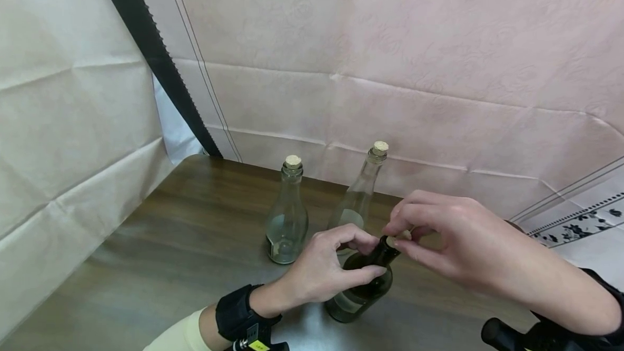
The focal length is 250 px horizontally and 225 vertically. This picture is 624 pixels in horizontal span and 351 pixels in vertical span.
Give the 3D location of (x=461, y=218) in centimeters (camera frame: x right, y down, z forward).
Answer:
(12.2, 3.9, 20.0)

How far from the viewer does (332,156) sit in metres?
0.642

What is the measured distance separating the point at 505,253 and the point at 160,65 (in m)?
0.592

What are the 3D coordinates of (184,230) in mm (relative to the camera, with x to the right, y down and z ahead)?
(-294, 140, 585)

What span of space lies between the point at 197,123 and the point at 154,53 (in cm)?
20.1

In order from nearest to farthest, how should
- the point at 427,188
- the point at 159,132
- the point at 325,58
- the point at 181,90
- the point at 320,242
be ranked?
the point at 320,242, the point at 325,58, the point at 181,90, the point at 159,132, the point at 427,188

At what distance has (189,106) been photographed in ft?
1.857

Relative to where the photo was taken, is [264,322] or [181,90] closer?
[264,322]

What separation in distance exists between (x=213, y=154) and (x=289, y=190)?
458 mm

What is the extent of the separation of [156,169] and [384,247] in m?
0.607

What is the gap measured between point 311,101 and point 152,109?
0.342 meters

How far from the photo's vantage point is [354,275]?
30.3cm

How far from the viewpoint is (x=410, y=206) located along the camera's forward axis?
0.780ft

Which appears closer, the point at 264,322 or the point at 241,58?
the point at 264,322

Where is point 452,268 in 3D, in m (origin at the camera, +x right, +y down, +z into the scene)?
(0.116, 0.086, 0.205)

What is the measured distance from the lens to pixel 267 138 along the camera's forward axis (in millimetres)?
630

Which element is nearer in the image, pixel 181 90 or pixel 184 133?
pixel 181 90

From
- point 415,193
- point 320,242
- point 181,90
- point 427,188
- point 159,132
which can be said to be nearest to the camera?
point 415,193

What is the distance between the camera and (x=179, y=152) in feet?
2.345

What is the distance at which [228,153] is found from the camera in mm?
739

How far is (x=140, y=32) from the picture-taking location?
1.362 ft

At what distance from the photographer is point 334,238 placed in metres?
0.312

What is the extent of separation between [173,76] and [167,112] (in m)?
0.122
